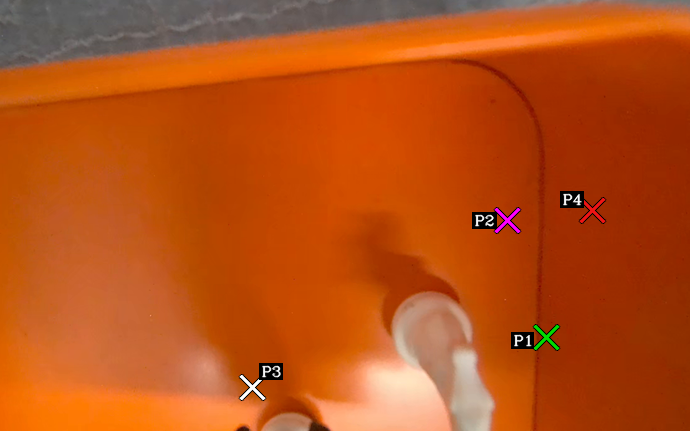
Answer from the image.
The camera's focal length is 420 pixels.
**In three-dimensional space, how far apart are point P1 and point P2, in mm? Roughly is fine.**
28 mm

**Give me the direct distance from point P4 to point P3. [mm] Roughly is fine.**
85 mm

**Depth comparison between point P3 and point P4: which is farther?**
point P3

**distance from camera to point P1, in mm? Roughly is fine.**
107 mm

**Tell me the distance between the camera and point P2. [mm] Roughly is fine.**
103 mm

